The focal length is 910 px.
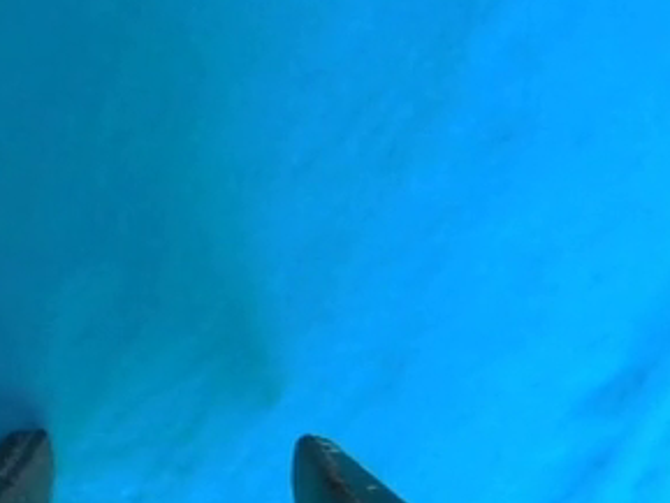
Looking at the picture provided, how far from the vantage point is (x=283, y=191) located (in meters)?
0.15

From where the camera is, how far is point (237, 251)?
148 millimetres

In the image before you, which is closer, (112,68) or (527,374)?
(112,68)

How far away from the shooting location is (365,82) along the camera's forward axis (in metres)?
0.15

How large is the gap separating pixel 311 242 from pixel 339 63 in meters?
0.03

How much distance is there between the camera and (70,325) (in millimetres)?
138

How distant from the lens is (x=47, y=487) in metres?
0.14

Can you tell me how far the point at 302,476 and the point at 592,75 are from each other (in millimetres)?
86

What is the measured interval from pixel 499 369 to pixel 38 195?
3.93 inches

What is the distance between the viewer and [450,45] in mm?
155

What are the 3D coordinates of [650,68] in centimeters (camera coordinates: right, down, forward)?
(5.5, -3.2, 17.6)

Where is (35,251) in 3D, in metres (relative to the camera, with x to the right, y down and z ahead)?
(-0.045, 0.000, 0.132)

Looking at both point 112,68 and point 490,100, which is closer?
point 112,68

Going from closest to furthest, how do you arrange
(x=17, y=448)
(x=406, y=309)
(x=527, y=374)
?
(x=17, y=448) → (x=406, y=309) → (x=527, y=374)

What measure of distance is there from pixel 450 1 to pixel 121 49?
0.178ft

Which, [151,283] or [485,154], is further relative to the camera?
[485,154]

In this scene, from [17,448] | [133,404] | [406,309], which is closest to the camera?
[17,448]

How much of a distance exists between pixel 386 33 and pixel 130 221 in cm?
4.9

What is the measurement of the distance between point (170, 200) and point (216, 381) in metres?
0.03

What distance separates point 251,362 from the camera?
15.7 centimetres

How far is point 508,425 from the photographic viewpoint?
19.3 cm

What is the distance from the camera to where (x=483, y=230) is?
0.562 feet

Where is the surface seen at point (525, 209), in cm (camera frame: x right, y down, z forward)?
(3.4, -0.7, 17.4)
